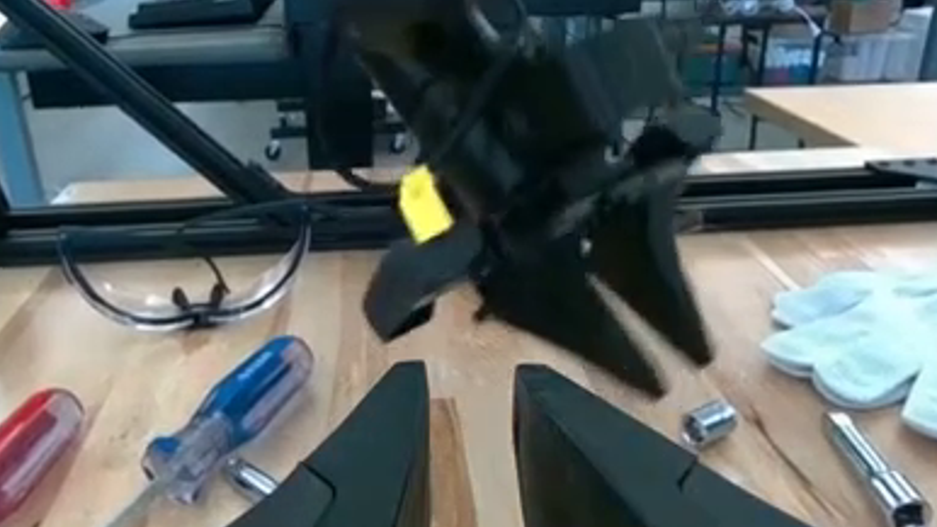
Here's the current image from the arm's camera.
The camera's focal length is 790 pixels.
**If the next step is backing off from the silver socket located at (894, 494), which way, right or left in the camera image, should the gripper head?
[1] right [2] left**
[2] left

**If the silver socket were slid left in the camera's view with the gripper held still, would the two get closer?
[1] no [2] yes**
[2] yes

